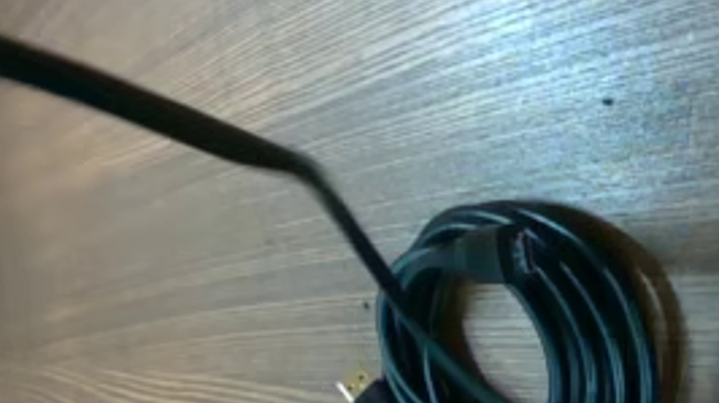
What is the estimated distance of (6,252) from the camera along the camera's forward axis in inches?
28.29

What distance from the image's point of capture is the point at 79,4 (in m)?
0.56

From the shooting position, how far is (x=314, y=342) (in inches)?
15.03

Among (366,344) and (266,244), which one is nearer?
(366,344)

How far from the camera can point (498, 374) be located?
0.30 meters

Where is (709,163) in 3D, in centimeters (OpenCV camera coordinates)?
(9.4, -1.0, 22.8)

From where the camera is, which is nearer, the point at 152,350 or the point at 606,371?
the point at 606,371

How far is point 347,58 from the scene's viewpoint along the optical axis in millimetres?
348

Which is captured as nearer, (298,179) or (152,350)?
(298,179)

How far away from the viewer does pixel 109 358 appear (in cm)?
56.8

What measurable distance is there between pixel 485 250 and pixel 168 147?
0.25 metres

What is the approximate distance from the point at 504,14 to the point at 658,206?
8.2 centimetres

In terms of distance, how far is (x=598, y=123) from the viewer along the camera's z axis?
0.26 meters

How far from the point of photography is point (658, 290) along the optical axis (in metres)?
0.24

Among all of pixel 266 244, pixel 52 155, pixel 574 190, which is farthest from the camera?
pixel 52 155

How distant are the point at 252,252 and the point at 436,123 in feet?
0.46

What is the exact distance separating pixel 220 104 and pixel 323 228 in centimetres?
9.9

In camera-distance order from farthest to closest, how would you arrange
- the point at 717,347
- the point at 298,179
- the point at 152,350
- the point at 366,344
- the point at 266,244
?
the point at 152,350 → the point at 266,244 → the point at 298,179 → the point at 366,344 → the point at 717,347

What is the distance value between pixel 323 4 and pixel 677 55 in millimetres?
166

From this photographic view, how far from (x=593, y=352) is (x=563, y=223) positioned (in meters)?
0.04

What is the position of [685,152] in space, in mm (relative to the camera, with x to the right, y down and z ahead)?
(89, -13, 233)

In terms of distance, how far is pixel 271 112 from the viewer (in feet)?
1.29

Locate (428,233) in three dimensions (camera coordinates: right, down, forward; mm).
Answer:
(24, 11, 300)
